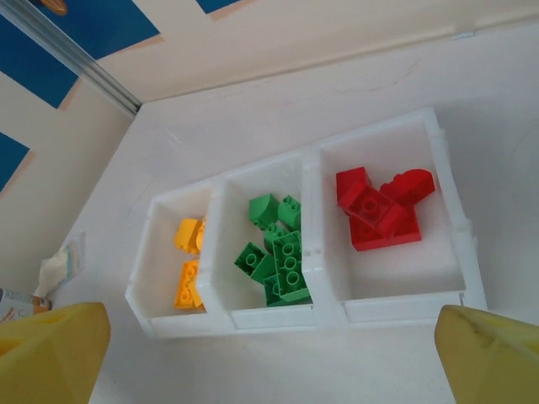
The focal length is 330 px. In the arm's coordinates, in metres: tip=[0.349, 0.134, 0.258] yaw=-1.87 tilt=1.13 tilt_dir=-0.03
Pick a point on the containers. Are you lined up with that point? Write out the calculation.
Containers: pixel (286, 318)
Where the gripper would land if it went straight down: (416, 388)
Gap right in the image ≈ -0.096 m
Gap up in the image ≈ 0.059 m
Image right, in the arm's axes = (cos(yaw), sin(yaw)) = (cos(-1.87), sin(-1.87)) = (-0.295, -0.956)
Image up, in the arm's axes = (-sin(yaw), cos(yaw)) = (0.956, -0.295)
Move = gap right * image right + gap up * image up = -0.096 * (-0.295, -0.956) + 0.059 * (0.956, -0.295) = (0.085, 0.074) m
New position = tip + move = (0.349, 0.134) + (0.085, 0.074) = (0.434, 0.208) m
Length of the move = sqrt(0.085^2 + 0.074^2) = 0.113 m
Lined up (within 0.02 m)? 0.113 >= 0.02, so no
